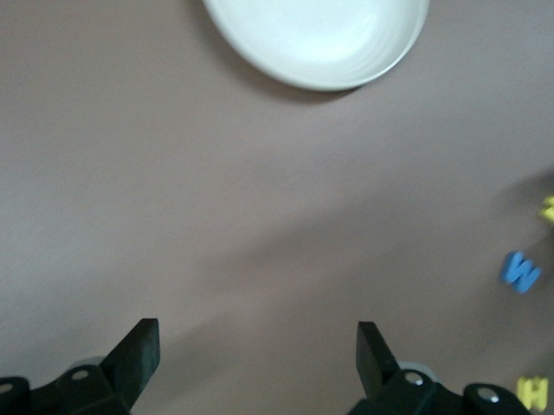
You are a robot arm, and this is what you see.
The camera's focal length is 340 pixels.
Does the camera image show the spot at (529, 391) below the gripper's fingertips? Yes.
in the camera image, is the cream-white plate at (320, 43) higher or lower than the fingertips Higher.
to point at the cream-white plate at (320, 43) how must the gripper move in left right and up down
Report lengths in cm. Right by 4.6 centimetres; up by 19.7 centimetres.
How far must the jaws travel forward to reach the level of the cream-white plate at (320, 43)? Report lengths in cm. Approx. 14.5 centimetres.
